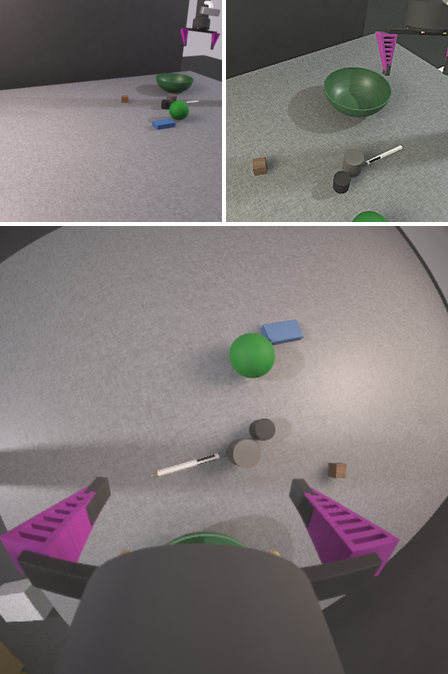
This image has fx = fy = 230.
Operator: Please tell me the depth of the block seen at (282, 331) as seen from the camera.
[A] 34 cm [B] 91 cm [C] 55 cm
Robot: [A]
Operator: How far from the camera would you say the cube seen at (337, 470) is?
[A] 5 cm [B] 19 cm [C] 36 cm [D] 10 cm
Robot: [C]
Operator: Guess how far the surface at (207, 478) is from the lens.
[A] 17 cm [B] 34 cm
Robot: [B]
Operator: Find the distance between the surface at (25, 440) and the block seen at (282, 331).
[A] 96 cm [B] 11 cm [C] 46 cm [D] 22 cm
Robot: [C]
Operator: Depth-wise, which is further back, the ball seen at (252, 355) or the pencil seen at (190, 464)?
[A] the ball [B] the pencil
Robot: [B]
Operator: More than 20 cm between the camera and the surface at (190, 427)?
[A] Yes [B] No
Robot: [A]
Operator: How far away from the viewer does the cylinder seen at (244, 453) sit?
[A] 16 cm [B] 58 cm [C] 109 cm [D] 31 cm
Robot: [D]
